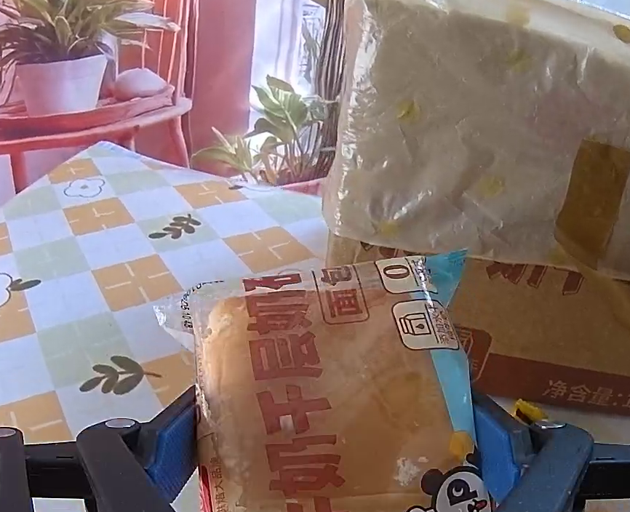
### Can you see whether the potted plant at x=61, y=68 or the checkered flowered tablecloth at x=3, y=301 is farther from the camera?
the potted plant

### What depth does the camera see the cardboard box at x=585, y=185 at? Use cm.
23 cm

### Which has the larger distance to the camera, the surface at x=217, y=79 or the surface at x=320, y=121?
the surface at x=320, y=121

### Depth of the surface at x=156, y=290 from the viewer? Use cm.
37 cm

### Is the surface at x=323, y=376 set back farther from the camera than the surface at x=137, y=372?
no

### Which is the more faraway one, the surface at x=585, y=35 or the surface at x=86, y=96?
the surface at x=86, y=96

